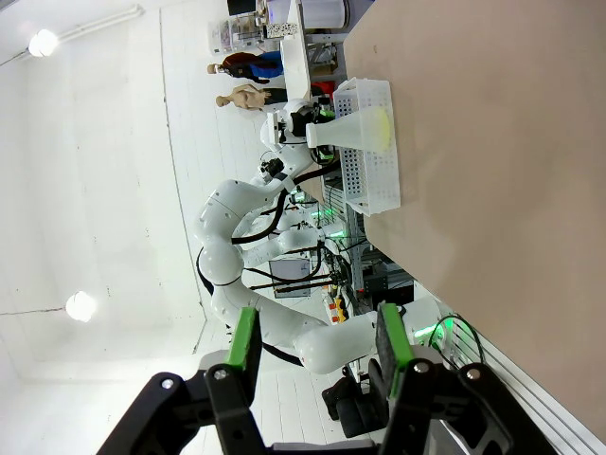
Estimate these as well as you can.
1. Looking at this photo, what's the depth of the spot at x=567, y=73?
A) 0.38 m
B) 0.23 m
B
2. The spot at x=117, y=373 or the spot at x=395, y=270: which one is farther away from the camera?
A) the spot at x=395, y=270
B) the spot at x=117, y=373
B
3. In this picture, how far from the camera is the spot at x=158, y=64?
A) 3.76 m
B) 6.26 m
A
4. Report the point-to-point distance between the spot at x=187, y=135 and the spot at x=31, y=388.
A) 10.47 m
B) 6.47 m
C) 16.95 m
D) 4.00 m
D
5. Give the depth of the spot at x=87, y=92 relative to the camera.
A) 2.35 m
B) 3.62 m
B
